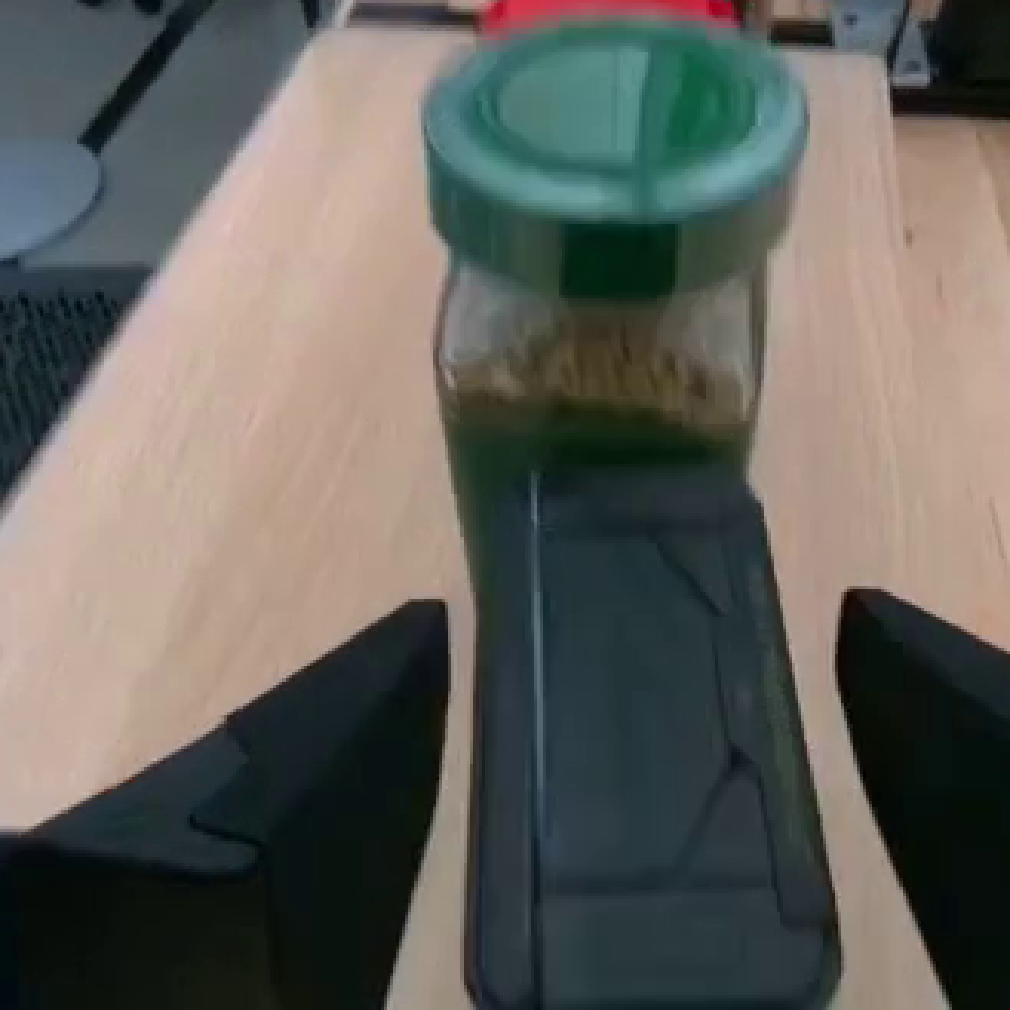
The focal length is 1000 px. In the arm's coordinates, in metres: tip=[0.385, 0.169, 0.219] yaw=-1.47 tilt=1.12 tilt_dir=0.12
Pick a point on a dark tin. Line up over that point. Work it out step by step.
Dark tin: pixel (637, 735)
Spot straight below the gripper: (659, 640)
Offset right in the image ≈ -0.003 m
Offset up in the image ≈ -0.020 m
Image right, in the arm's axes = (cos(yaw), sin(yaw)) = (cos(-1.47), sin(-1.47)) = (0.101, -0.995)
Image up, in the arm's axes = (-sin(yaw), cos(yaw)) = (0.995, 0.101)
Move = offset right × image right + offset up × image up = -0.003 × (0.101, -0.995) + (-0.020) × (0.995, 0.101) = (-0.020, 0.001) m
New position = tip + move = (0.385, 0.169) + (-0.020, 0.001) = (0.365, 0.170) m
Distance to move = √((-0.020)² + 0.001²) = 0.02002 m
Lined up already (within 0.02 m)? 0.02002 ≥ 0.02, so no
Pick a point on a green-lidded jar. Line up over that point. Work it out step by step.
Green-lidded jar: pixel (612, 247)
Spot straight below the gripper: (659, 640)
Offset right in the image ≈ -0.003 m
Offset up in the image ≈ 0.027 m
Image right, in the arm's axes = (cos(yaw), sin(yaw)) = (cos(-1.47), sin(-1.47)) = (0.101, -0.995)
Image up, in the arm's axes = (-sin(yaw), cos(yaw)) = (0.995, 0.101)
Move = offset right × image right + offset up × image up = -0.003 × (0.101, -0.995) + 0.027 × (0.995, 0.101) = (0.027, 0.006) m
New position = tip + move = (0.385, 0.169) + (0.027, 0.006) = (0.412, 0.175) m
Distance to move = √(0.027² + 0.006²) = 0.028 m
Lined up already (within 0.02 m)? 0.028 ≥ 0.02, so no
